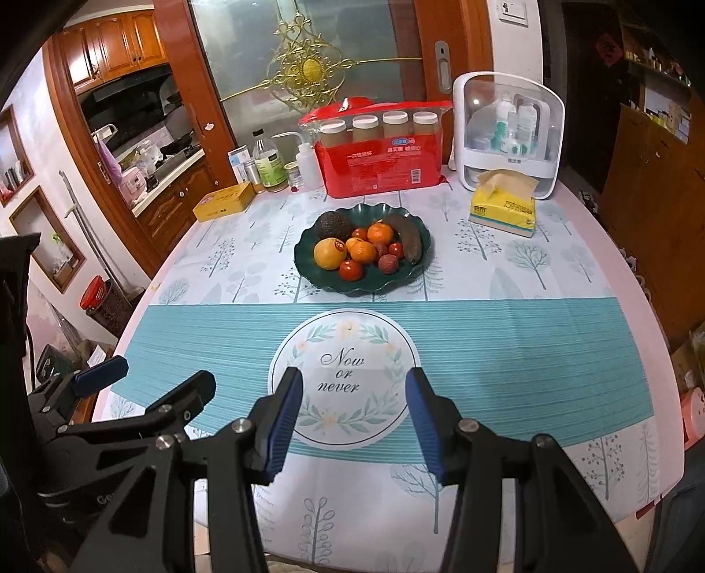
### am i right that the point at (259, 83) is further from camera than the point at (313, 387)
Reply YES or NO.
YES

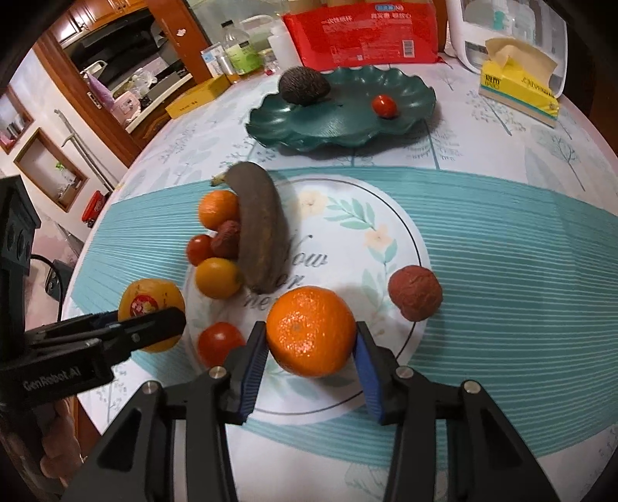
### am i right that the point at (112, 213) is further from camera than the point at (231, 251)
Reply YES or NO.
YES

